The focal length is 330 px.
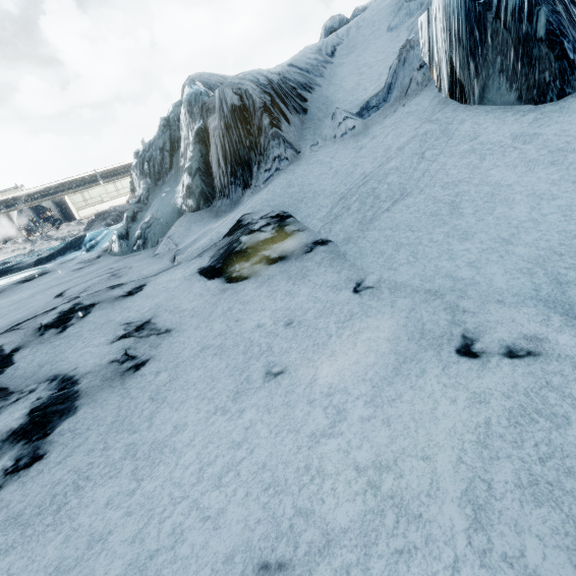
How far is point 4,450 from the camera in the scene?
2.29 meters

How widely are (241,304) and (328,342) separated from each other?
4.34 ft

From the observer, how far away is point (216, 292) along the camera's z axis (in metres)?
3.93

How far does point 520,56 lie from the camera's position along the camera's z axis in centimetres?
359

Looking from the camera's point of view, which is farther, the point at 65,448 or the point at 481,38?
the point at 481,38

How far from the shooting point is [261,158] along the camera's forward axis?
7712 millimetres

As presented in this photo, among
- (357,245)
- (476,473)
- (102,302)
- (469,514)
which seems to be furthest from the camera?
(102,302)

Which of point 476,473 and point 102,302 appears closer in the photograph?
point 476,473

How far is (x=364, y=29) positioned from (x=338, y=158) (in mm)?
8067

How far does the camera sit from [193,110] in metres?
10.1

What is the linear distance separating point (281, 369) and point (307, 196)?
3.87m

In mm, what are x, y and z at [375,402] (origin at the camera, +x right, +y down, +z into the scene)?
(495, 648, 1808)

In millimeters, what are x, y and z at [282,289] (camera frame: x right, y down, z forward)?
(-54, 19, 3498)

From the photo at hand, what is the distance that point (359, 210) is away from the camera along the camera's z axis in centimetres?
428

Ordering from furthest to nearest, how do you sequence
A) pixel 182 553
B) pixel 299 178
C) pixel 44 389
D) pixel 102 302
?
pixel 299 178
pixel 102 302
pixel 44 389
pixel 182 553

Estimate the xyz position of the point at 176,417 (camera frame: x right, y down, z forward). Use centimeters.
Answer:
(-76, 89, 224)

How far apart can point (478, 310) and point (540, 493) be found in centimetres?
121

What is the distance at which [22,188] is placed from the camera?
40.3 meters

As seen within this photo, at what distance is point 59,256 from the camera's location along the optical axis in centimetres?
1691

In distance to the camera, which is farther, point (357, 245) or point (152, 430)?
point (357, 245)

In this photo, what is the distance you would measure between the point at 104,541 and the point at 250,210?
18.5ft

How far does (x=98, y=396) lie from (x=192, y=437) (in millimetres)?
1097

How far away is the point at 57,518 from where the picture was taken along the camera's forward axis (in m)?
1.75
